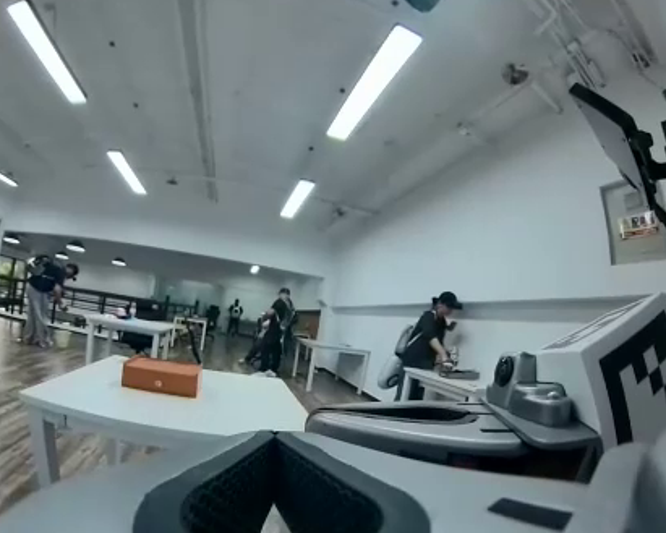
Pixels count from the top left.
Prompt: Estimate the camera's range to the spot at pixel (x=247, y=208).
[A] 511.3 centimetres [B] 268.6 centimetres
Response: [A]

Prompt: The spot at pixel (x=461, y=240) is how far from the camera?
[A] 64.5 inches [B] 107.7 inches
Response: [B]

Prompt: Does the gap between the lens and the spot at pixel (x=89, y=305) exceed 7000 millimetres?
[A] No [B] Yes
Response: [A]

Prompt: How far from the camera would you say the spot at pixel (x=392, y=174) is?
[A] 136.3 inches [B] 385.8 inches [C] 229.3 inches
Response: [A]

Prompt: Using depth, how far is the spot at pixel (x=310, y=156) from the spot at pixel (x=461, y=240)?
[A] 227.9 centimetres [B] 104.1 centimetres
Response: [A]

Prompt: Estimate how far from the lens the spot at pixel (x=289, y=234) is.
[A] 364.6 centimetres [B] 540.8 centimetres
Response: [B]

